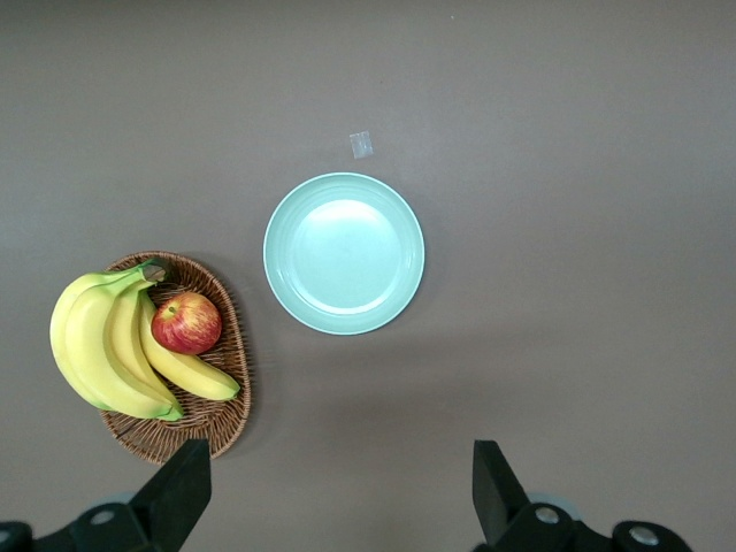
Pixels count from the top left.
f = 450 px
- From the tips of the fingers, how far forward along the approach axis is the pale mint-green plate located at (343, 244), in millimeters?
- 405mm or so.
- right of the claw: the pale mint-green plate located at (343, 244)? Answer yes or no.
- No.
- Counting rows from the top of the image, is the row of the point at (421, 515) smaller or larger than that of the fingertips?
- The row number is larger for the point at (421, 515).
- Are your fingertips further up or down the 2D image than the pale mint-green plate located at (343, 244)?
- In the 2D image, the fingertips appear further down.
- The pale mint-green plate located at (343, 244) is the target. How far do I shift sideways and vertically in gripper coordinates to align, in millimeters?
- Move 26mm left and 73mm up.
